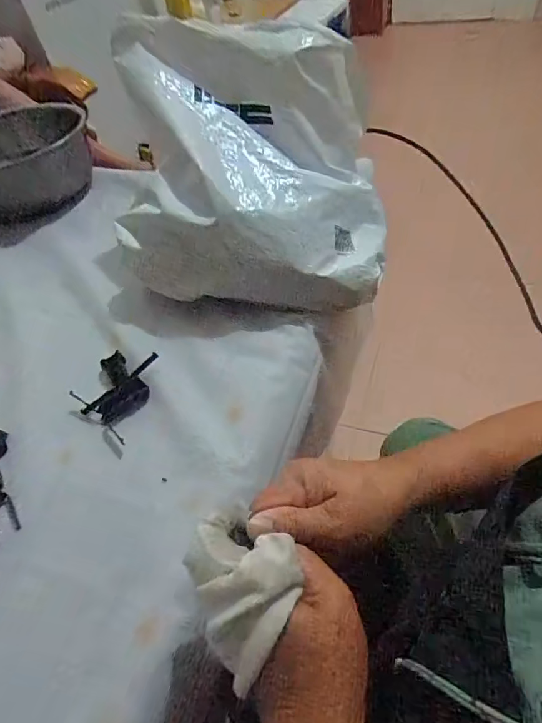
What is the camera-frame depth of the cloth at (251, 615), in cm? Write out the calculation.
Opposite edges: (239, 509), (239, 699)
True span parallel to the image plane ≈ 9.7 cm
Apparent span = 699 - 509 = 190 px
Focal length ≈ 440 px
Depth = focal length * true span / apparent span = 440 * 9.7 / 190 = 22.5 cm
